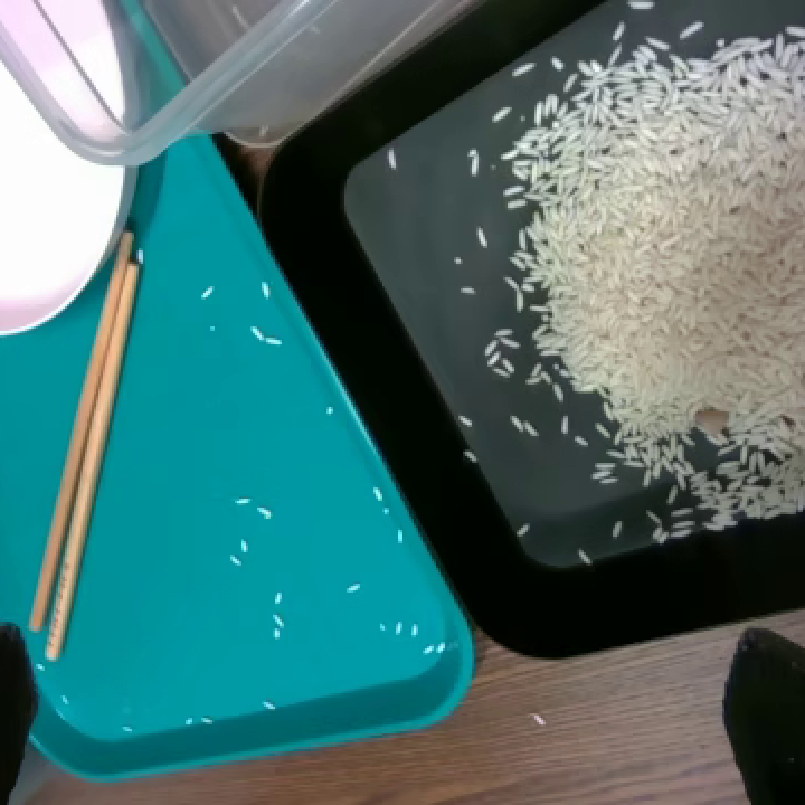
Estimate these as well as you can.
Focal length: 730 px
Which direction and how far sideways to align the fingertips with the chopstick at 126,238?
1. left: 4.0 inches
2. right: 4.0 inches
1. left: 4.0 inches

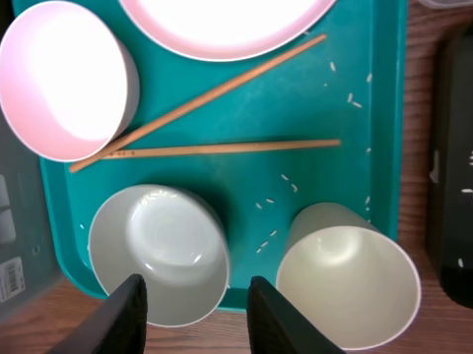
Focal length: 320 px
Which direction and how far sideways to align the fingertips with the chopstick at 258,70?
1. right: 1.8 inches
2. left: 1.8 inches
1. right: 1.8 inches

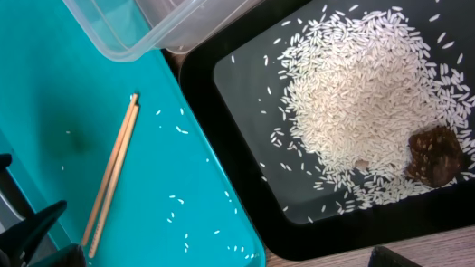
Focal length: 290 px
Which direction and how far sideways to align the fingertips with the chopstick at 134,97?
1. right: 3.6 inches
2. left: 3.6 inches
2. left: 3.6 inches

